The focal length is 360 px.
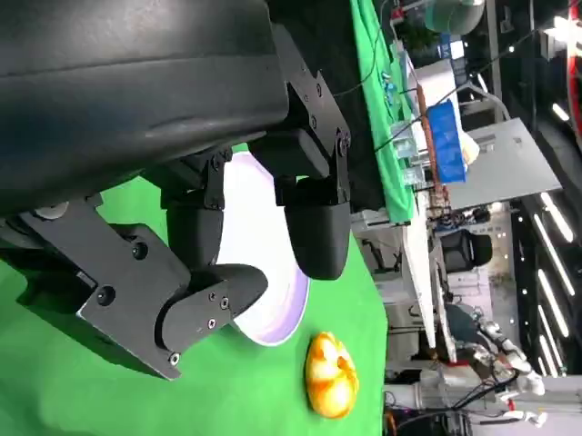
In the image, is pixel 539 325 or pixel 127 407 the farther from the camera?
pixel 539 325

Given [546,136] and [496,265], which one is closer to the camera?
[496,265]

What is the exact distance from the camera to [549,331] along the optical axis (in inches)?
159.90

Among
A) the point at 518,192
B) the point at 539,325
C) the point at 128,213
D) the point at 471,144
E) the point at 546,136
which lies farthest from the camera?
the point at 546,136

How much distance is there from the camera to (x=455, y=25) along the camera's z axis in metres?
1.352

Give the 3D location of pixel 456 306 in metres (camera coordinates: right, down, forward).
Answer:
(1.024, 0.558, 2.268)

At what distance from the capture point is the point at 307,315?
19.23 inches

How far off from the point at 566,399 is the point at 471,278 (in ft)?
8.923

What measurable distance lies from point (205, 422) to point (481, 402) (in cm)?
219.2

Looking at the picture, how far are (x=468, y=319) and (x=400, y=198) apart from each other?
158.3cm

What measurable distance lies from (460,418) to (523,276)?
288.0cm

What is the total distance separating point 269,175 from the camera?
440 millimetres

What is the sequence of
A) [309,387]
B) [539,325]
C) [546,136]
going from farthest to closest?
[546,136]
[539,325]
[309,387]

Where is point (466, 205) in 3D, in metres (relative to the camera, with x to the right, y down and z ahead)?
(0.644, -0.052, 1.345)

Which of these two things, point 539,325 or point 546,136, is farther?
point 546,136

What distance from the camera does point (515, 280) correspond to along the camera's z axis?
4266 millimetres

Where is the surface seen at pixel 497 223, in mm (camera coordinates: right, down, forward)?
(2484, 56, 4380)

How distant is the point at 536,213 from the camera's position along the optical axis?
13.774 ft

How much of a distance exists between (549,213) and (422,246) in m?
3.599

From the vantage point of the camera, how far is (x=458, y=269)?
3.184m

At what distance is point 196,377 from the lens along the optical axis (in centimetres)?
27.7

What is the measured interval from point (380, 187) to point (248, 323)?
774 mm

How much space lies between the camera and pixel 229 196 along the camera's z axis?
0.363m
